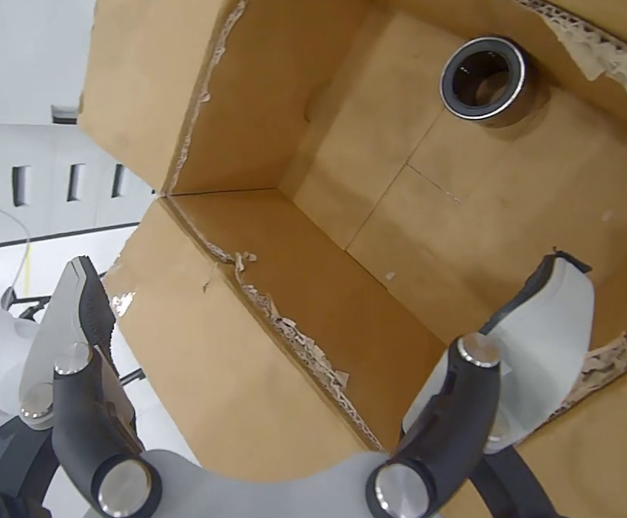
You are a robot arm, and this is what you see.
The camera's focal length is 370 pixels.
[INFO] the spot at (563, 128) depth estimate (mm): 273
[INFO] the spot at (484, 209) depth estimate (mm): 320
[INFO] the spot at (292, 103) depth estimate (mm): 352
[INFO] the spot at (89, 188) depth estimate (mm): 988
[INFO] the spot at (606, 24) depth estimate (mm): 140
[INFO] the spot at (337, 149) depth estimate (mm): 386
